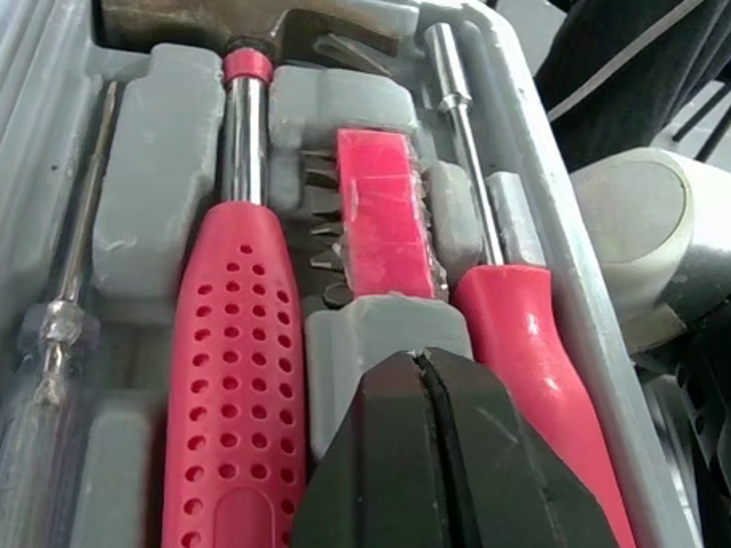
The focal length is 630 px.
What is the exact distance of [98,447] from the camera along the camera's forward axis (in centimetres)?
9.4

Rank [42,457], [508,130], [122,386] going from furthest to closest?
1. [508,130]
2. [122,386]
3. [42,457]

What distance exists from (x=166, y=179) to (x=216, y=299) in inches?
1.25

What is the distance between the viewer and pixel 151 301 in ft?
0.385

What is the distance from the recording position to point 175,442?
0.092 metres

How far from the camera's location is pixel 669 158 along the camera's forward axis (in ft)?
0.894

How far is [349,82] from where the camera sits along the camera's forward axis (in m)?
0.154

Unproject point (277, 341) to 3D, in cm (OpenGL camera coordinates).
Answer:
(-1.5, -1.1, -10.5)

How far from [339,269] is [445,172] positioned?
3.7 cm

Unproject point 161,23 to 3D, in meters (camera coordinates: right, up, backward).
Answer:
(-0.051, 0.063, -0.161)

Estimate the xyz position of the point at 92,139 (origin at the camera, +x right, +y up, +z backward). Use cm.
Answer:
(-5.8, 2.9, -13.6)

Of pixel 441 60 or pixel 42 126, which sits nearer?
pixel 42 126

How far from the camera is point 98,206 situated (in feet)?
0.380

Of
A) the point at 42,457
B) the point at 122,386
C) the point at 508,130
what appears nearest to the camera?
the point at 42,457

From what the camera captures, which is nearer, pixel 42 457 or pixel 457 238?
pixel 42 457

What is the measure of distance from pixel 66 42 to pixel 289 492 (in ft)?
0.375

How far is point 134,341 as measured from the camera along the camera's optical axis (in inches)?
4.63

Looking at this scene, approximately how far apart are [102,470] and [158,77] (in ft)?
0.289

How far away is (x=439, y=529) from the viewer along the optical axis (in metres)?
0.058

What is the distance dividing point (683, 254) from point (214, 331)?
0.693 feet

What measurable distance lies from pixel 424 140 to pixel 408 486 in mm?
111

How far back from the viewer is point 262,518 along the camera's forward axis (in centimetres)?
8.5
